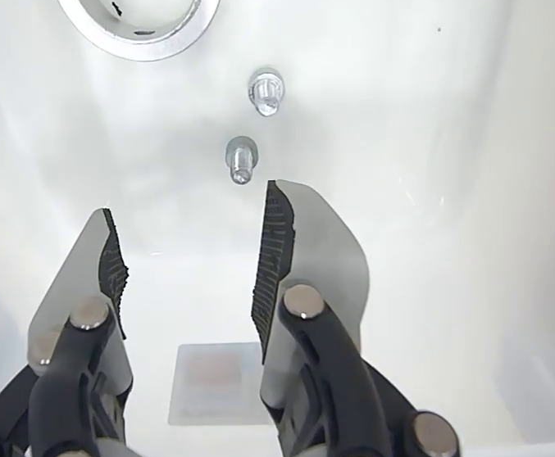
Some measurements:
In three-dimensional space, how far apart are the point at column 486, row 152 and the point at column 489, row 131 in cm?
0.9 centimeters
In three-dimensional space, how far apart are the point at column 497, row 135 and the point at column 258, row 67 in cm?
9.6 centimeters
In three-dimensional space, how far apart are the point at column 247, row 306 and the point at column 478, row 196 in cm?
12.1 centimeters
